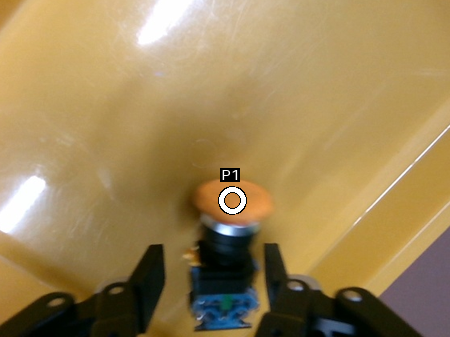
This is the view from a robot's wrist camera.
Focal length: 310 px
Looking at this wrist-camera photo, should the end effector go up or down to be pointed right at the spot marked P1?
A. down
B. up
B
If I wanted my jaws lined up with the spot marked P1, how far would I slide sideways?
10 mm to the right
